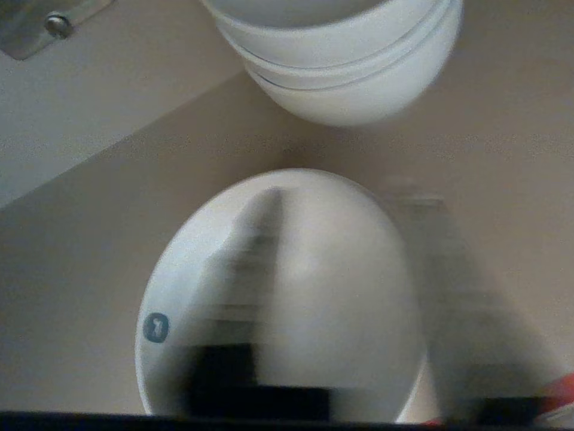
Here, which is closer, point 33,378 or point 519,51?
point 519,51

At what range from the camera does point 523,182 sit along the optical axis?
0.19 m

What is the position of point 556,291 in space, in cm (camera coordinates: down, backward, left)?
(3.4, -16.3, -12.1)

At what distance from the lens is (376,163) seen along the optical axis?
0.23m

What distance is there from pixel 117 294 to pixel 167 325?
0.432 feet

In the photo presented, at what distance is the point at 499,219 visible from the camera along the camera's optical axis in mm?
186

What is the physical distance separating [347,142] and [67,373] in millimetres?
239

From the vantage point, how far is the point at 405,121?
23.1cm

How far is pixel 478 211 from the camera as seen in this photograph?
192 millimetres

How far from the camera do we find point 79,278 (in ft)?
0.97

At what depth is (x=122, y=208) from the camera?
0.994 feet

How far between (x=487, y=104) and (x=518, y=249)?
0.286ft

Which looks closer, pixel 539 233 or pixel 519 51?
pixel 539 233

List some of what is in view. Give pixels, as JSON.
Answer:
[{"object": "stacked bowls", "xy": [341, 66]}]

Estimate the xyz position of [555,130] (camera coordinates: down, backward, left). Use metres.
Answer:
(-0.044, -0.189, -0.139)

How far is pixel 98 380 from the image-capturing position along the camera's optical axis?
25.1 cm

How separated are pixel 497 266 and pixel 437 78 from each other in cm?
12.3

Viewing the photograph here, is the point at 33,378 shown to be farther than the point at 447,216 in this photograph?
Yes
